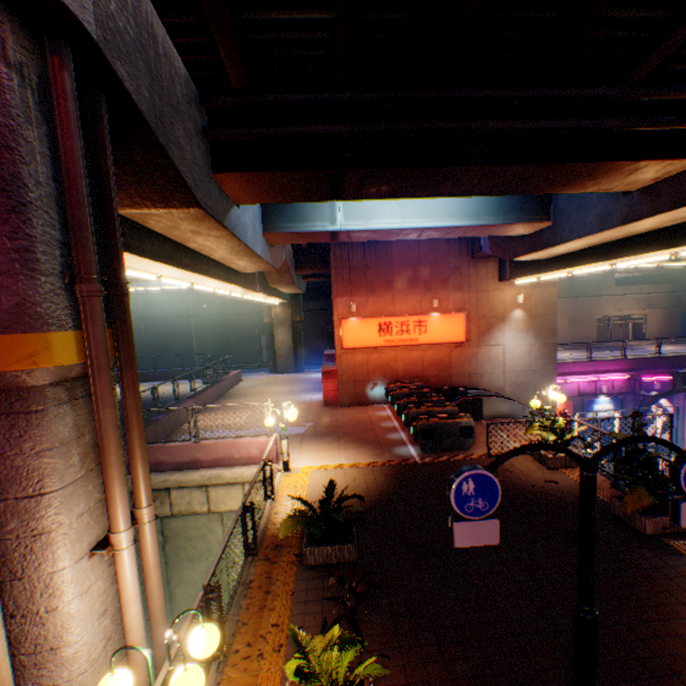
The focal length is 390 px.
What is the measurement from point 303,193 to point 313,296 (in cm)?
3701

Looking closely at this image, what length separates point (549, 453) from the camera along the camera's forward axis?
454 inches

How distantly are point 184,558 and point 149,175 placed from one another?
12.4 m

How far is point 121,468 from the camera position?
13.8 ft

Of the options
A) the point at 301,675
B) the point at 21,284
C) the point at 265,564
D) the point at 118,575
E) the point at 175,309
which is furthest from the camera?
the point at 175,309

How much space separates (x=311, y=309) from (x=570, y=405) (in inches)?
1117

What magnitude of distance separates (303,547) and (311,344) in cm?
3857

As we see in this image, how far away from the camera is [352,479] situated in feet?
37.9

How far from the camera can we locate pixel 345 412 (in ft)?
64.5

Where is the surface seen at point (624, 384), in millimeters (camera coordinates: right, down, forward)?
(19260, 2863, 25878)

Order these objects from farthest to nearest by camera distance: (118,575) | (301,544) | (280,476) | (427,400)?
1. (427,400)
2. (280,476)
3. (301,544)
4. (118,575)

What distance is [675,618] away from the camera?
224 inches

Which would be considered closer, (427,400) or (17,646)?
(17,646)

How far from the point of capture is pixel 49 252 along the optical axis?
3.78 metres

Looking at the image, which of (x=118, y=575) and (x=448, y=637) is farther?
(x=448, y=637)

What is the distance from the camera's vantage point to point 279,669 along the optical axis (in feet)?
17.6

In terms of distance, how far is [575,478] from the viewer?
10.6 m

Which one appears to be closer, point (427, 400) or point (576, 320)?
point (427, 400)

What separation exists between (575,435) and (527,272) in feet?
29.1

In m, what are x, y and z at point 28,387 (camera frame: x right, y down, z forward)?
(-2.88, 0.41, 3.70)

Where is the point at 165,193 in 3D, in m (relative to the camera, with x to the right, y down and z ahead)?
(-2.74, -2.31, 6.33)

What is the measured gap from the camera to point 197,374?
114 feet

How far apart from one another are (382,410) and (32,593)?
16726 millimetres
